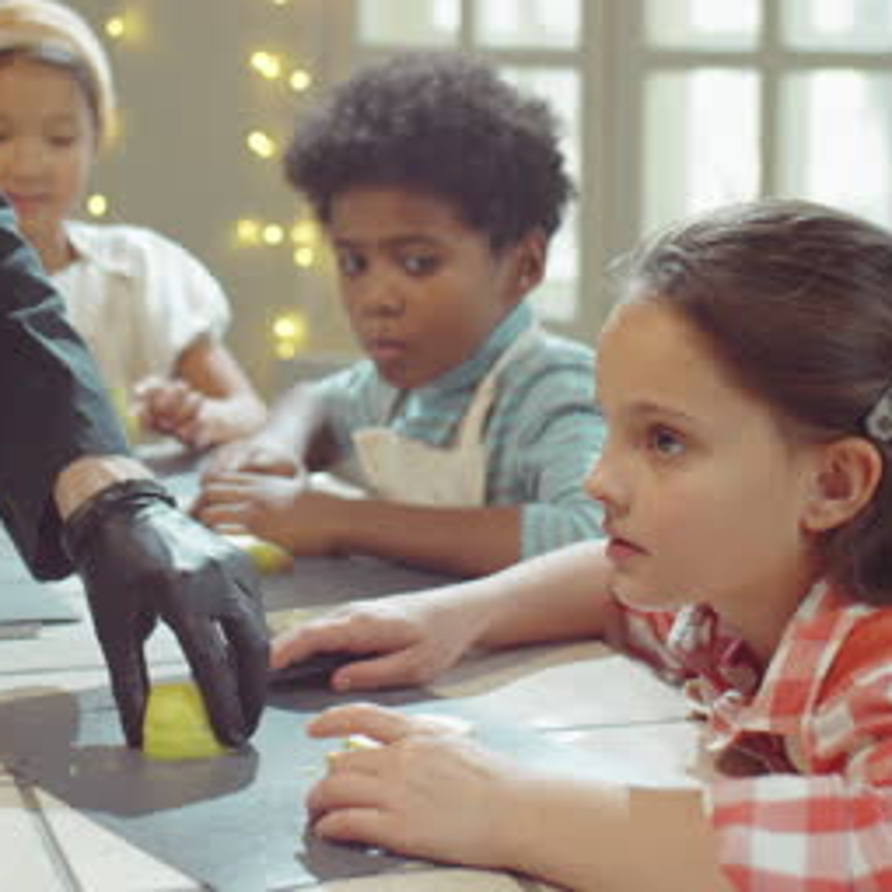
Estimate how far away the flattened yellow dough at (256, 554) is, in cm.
162.8
